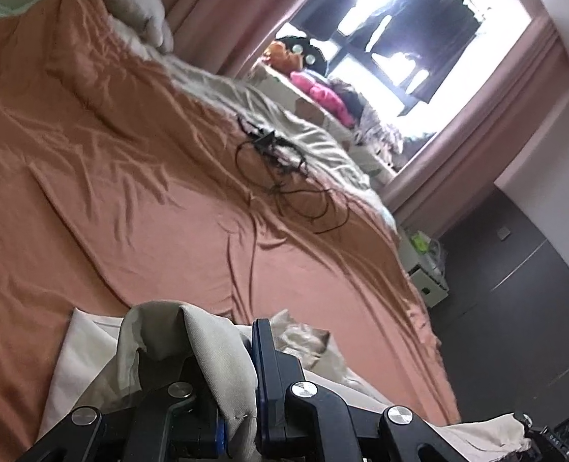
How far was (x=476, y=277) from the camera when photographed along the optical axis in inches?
68.19

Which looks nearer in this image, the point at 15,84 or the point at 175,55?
the point at 15,84

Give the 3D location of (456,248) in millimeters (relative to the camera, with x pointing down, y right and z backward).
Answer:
(104, 1216, -1963)

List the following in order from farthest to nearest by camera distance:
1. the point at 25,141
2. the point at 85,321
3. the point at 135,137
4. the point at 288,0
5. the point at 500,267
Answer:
the point at 500,267
the point at 288,0
the point at 135,137
the point at 25,141
the point at 85,321

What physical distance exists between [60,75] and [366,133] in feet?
5.237

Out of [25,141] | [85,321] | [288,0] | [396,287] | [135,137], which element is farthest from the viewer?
[288,0]

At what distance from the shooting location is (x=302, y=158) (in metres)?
0.927

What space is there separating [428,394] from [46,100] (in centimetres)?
117.6

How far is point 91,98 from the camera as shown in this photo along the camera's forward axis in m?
0.561

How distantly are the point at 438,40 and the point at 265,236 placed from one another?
1936mm

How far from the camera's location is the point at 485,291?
162.9cm

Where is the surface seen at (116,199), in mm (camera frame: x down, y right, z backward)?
(-56, -279, -470)

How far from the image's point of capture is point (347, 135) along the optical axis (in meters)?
1.747

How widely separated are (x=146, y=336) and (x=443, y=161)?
1.964 m

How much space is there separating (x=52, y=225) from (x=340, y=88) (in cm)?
180.8

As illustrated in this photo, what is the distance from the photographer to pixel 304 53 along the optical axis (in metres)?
1.948

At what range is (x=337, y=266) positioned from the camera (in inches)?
33.37

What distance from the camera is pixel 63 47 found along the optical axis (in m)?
0.497

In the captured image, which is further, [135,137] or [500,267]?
[500,267]

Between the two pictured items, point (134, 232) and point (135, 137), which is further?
point (135, 137)

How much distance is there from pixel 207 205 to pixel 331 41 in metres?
2.194

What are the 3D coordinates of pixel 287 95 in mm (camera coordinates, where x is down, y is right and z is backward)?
(-727, 34, -1572)

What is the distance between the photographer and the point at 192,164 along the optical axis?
694 millimetres
